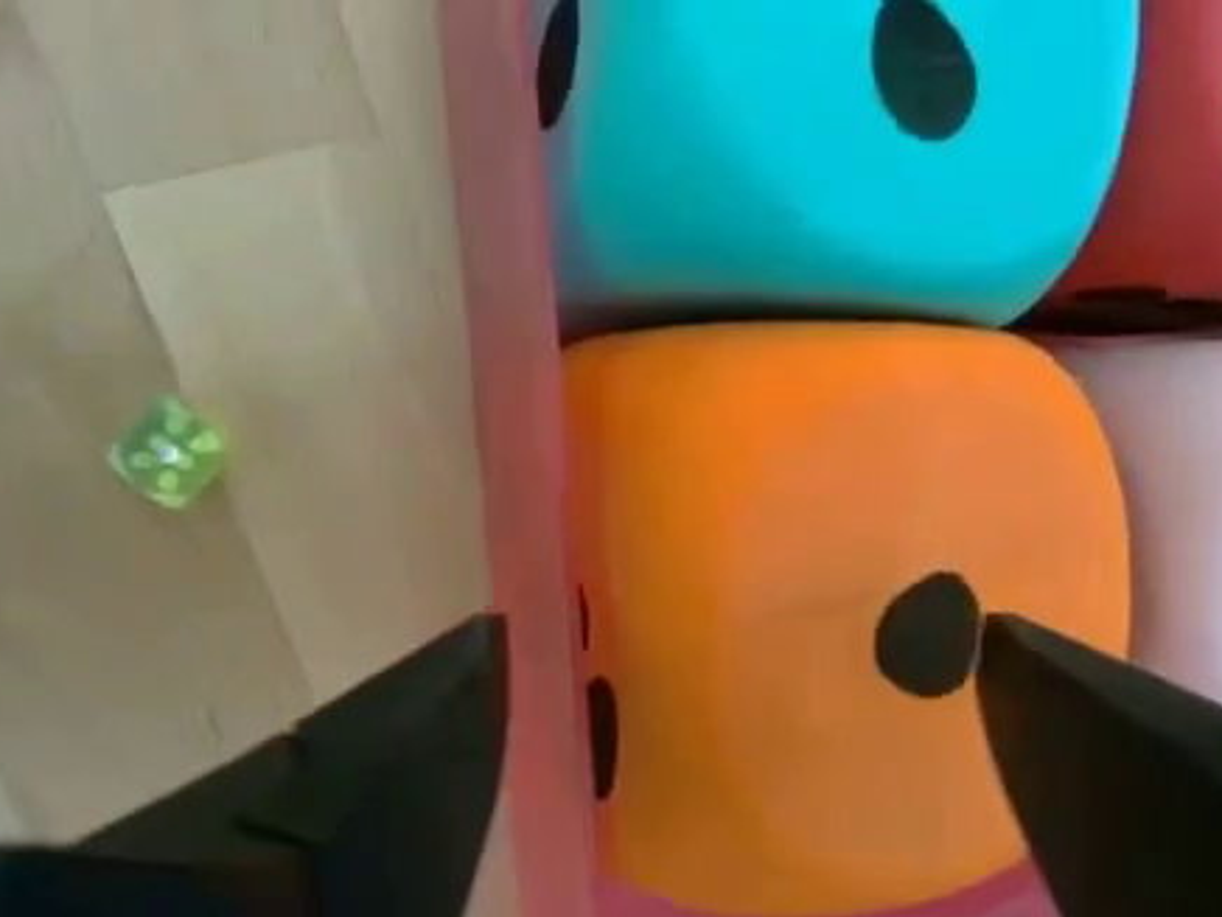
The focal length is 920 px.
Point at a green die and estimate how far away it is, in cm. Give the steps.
Position in the image: (163, 458)
Edge pixels: (137, 487), (203, 421)
Size in the image = √((203 − 137)² + (487 − 421)²) = 93 px
True size ≈ 1.4 cm
Depth = focal length × true size / size in the image = 920 × 1.4 / 93 = 13.8 cm
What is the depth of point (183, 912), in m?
0.05
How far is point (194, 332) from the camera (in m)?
0.15
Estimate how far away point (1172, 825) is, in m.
0.07
